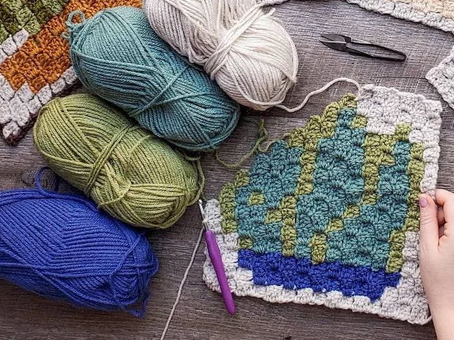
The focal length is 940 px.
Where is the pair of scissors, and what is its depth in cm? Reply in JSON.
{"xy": [361, 47], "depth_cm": 107.9}
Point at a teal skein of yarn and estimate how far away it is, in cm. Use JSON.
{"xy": [149, 79], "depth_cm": 98.9}
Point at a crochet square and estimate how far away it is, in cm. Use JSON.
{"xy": [334, 209], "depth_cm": 106.0}
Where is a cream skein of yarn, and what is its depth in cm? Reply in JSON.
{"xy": [221, 29], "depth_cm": 99.7}
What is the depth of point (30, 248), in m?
0.998
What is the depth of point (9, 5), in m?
1.062
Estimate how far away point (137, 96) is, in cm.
99.9
